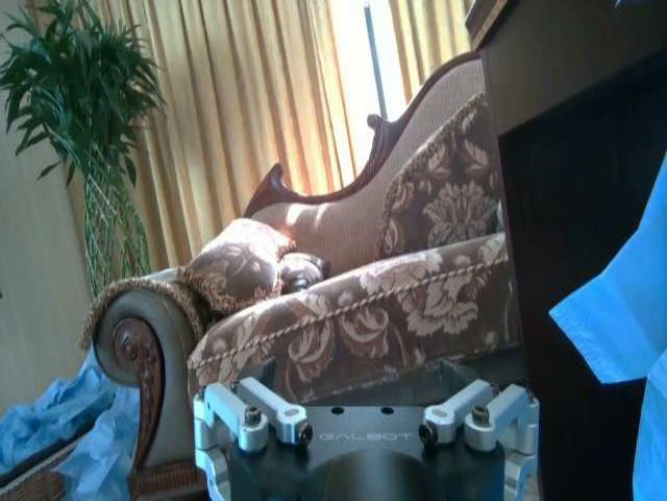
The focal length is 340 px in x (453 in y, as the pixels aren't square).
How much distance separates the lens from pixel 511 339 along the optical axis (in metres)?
0.862

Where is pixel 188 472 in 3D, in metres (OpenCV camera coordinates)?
(-0.473, 0.516, 1.067)

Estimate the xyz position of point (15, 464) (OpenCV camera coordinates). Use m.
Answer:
(-1.209, 0.590, 1.265)

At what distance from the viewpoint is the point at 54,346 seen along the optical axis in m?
2.208

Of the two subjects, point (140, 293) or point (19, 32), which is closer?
point (140, 293)

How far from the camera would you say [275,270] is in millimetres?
1357

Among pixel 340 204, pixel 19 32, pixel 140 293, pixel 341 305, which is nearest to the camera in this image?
pixel 341 305

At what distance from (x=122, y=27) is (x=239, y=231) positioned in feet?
6.458

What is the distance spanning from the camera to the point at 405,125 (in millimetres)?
1856

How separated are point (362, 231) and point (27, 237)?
7.313 feet

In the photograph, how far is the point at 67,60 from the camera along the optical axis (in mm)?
1770

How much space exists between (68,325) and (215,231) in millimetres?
1080

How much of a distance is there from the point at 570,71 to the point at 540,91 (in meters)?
0.058

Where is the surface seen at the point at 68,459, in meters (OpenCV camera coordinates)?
(-1.026, 0.585, 1.280)

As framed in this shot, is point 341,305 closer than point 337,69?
Yes

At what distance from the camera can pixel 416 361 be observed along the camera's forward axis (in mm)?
891

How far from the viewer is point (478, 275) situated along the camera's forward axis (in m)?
0.887

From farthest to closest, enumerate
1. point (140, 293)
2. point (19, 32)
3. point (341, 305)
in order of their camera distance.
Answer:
point (19, 32) > point (140, 293) > point (341, 305)

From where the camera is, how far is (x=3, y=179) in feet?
7.183

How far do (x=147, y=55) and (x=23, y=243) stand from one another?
1.263m

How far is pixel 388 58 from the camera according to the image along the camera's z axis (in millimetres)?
2318

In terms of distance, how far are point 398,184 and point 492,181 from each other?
39.5 cm

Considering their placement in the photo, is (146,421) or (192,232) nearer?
(146,421)
